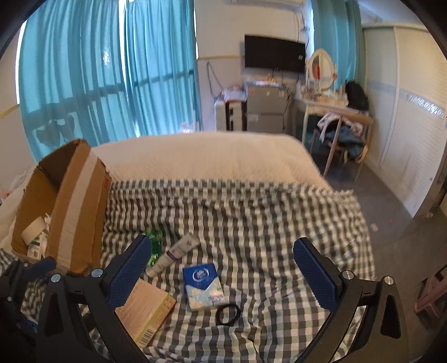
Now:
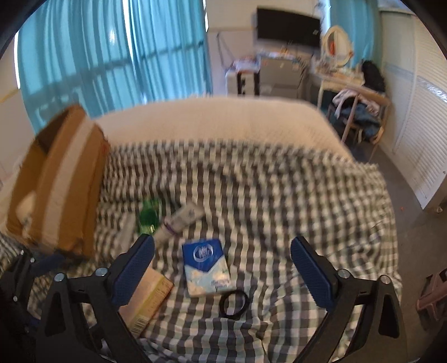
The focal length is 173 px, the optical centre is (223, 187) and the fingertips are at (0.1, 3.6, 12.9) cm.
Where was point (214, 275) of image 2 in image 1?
[211, 292]
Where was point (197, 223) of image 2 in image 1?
[194, 251]
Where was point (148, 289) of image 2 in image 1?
[155, 305]
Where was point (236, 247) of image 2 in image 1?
[228, 269]
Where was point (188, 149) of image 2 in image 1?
[184, 187]
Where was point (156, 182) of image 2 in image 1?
[157, 215]
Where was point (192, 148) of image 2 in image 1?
[187, 187]
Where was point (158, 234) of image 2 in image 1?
[161, 260]
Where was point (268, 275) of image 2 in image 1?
[255, 291]
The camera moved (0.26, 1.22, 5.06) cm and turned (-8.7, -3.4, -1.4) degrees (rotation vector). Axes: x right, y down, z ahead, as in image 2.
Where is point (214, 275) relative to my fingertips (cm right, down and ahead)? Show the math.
In image 1: (211, 292)
Lens distortion: too large to triangulate
Estimated depth ≈ 18.3 cm
Right of the camera ≈ -1.0 cm
Down from the camera ≈ 10.3 cm
Offset = (right, down, depth) − fingertips = (-1.0, 10.3, 18.3) − (0.1, 3.6, 12.9) = (-1.1, 6.7, 5.4) cm
Is that point where the fingertips would close? no
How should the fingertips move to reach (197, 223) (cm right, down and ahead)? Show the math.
In image 1: (194, 251)
Lens distortion: small
With the camera's turn undone = (194, 251) rotated by (8.7, 3.4, 1.4) degrees = (204, 222)
Disparity in x = 204 − 197 = 7 px, too small to triangulate
Estimated depth ≈ 25.5 cm
Right of the camera = (x − centre x) × depth ÷ focal length = (197 − 223) × 25.5 ÷ 173 = -3.8 cm
Down from the camera = (y − centre y) × depth ÷ focal length = (223 − 187) × 25.5 ÷ 173 = 5.3 cm
Offset = (right, down, depth) − fingertips = (-3.8, 5.3, 25.5) − (0.1, 3.6, 12.9) = (-3.9, 1.7, 12.6) cm
Is that point where the fingertips would close? no
